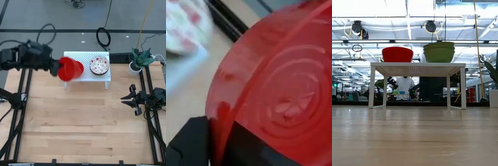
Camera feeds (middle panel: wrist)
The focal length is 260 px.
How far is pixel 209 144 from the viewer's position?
85 millimetres

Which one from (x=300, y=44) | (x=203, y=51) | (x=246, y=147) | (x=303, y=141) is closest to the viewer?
(x=246, y=147)

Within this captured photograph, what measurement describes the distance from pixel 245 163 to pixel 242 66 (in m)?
0.036

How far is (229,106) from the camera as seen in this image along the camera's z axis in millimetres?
85

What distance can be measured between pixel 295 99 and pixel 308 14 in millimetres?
70

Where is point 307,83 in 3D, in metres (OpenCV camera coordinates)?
(0.029, 0.000, 0.149)

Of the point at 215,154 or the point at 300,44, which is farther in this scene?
the point at 300,44

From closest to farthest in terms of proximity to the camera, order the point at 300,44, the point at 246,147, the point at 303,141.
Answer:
1. the point at 246,147
2. the point at 300,44
3. the point at 303,141

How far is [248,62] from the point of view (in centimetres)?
9.0

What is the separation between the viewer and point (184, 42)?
13.98 inches

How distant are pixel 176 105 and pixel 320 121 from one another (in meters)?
0.430

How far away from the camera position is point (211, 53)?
26.76 inches

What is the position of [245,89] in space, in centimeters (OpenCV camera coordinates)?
(-0.1, 0.2, 8.1)

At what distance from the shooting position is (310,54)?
0.143 meters

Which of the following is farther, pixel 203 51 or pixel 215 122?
pixel 203 51

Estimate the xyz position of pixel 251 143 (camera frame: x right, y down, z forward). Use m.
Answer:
(0.000, 0.017, 0.078)

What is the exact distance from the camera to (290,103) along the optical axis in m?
0.150

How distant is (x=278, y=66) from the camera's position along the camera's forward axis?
0.451 ft

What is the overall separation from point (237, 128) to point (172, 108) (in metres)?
0.474

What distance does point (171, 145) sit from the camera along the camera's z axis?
7.2 cm

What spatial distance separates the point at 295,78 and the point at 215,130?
0.068 metres

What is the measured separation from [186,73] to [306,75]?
0.301m

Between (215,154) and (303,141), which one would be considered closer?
(215,154)
